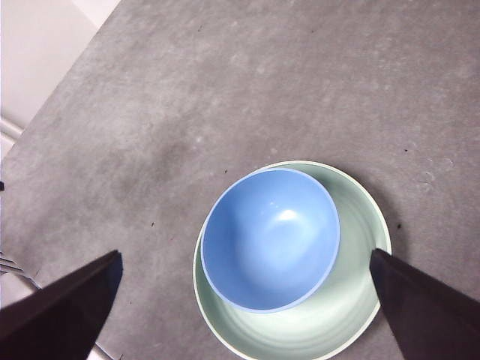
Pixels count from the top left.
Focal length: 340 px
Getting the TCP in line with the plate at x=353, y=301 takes 9.6 centimeters right and 14.0 centimeters down.
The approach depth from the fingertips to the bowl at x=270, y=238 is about 21.3 centimeters.
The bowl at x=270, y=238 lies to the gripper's right.
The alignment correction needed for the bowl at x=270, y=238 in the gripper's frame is 2.6 centimeters right and 12.0 centimeters down.
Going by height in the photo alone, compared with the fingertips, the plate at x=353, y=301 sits lower.
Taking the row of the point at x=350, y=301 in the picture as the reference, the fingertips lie above it.
